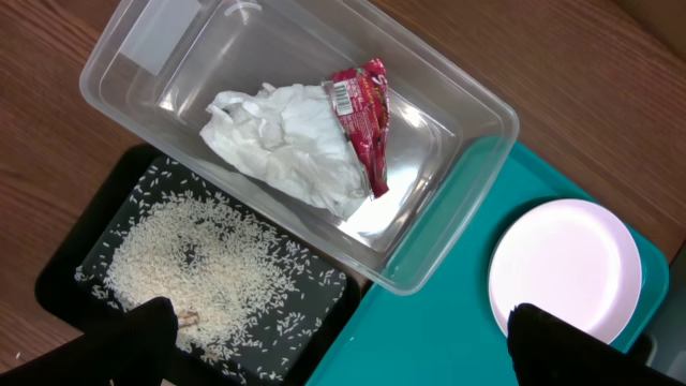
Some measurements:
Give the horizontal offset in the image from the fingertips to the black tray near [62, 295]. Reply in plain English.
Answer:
The sideways correction needed to align the end effector with the black tray near [62, 295] is 291 millimeters left.
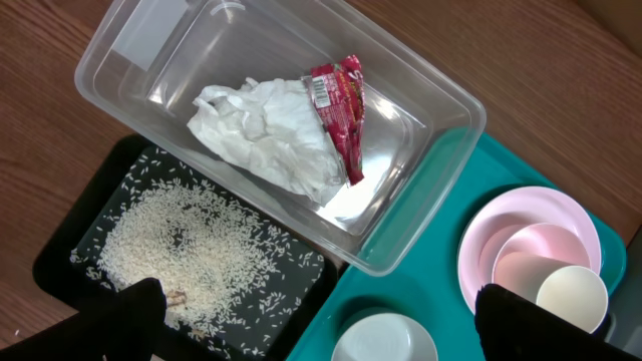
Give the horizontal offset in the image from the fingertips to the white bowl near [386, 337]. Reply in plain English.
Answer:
The sideways correction needed to align the end effector with the white bowl near [386, 337] is 78 millimeters right.
